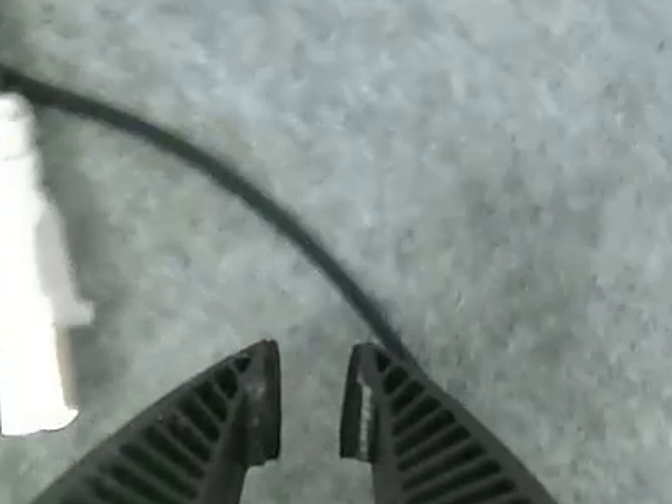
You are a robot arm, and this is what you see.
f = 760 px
The picture puts pixel (483,403) at a depth of 16.8 centimeters.
The range from the camera to pixel (227,17) is 15.9 centimeters.
Pixel (300,283) and pixel (493,95) sit about 6.6 centimeters from each other.
The straight-line distance between pixel (366,224) and pixel (227,17) is 5.2 centimeters.
From where the picture was taken, pixel (366,224) is about 16.4 centimeters away.
